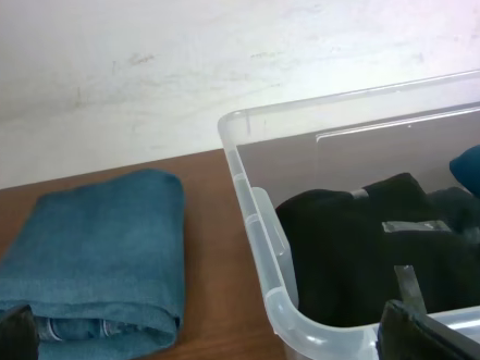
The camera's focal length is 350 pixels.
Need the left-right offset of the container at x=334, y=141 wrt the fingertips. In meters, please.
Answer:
0.129 m right.
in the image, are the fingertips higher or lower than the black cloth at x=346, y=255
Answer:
Lower.
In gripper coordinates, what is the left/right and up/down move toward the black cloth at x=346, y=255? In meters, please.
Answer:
0.096 m right, then 0.074 m down.
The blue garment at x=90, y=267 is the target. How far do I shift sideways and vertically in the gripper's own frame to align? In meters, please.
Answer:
0.108 m left, then 0.124 m down.
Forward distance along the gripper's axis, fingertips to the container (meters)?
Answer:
~0.286 m.
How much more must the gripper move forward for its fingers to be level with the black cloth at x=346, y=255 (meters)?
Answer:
~0.134 m.
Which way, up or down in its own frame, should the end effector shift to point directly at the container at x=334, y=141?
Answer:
Down.
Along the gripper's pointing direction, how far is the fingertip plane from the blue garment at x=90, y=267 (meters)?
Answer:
~0.186 m.
